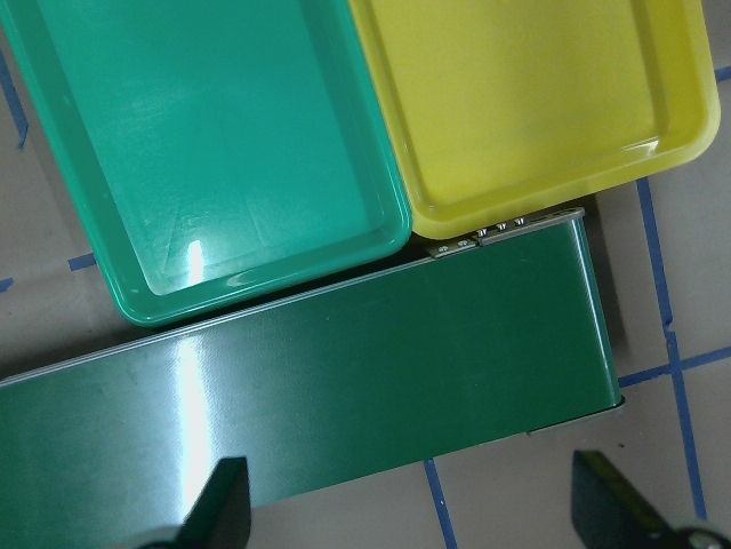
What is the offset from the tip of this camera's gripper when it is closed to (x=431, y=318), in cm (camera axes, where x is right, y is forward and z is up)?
(3.3, 23.6, 2.4)

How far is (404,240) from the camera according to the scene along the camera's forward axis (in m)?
0.42

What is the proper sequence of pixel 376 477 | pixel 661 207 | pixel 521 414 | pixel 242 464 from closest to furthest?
pixel 242 464 → pixel 521 414 → pixel 661 207 → pixel 376 477

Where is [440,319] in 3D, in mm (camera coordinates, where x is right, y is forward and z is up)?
(51, 396, -37)

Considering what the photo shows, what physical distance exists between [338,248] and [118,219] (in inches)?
7.30

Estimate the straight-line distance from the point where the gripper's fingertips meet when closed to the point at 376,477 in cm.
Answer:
35.6

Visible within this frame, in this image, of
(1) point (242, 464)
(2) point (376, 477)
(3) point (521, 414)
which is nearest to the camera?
(1) point (242, 464)

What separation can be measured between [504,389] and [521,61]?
262mm

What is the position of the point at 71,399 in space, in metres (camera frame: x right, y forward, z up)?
(-0.229, 0.401, -0.098)

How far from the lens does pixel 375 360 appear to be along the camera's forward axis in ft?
1.31

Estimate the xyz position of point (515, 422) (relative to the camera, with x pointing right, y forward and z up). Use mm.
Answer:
(111, 409, -118)

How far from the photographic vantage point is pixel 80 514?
41.5 centimetres

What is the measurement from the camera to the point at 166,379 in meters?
0.40

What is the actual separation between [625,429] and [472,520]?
16.7 centimetres

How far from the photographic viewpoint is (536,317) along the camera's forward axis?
0.40 m

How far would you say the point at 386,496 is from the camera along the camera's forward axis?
494 mm

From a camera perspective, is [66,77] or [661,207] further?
[661,207]

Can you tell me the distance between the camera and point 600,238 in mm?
455

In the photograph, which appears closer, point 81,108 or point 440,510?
point 81,108

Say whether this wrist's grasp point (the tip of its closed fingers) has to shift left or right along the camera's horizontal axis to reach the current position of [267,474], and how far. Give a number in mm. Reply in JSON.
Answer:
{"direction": "left", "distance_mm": 92}

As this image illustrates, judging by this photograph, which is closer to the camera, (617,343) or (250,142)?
(250,142)

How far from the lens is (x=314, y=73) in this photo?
42.0cm

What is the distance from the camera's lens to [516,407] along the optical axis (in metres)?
0.41

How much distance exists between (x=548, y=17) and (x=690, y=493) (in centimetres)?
45.5

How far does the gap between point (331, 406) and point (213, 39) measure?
302 mm

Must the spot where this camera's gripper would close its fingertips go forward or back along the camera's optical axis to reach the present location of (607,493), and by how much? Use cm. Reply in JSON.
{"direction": "back", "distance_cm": 3.6}

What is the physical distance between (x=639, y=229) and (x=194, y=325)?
37.6 centimetres
